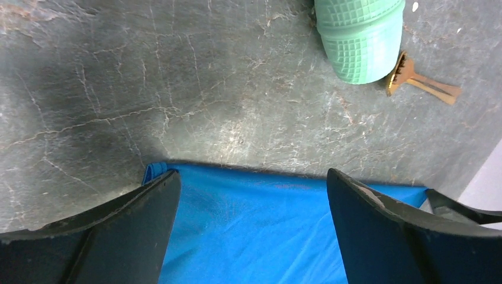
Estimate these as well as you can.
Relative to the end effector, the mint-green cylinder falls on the right.
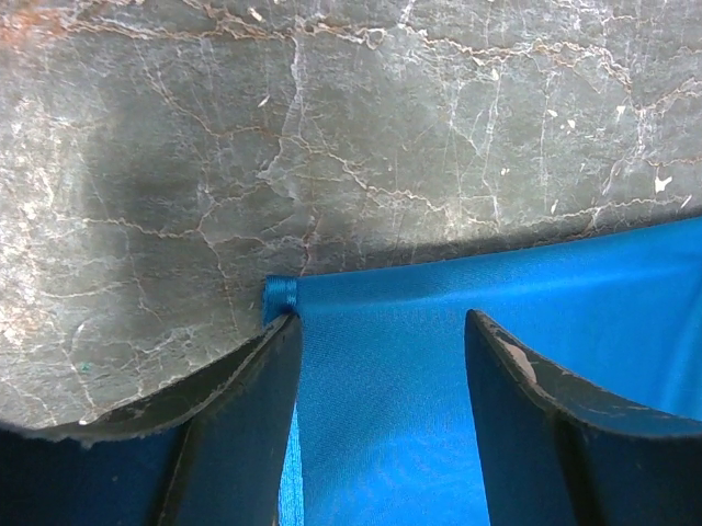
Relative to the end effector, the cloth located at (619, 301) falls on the right.
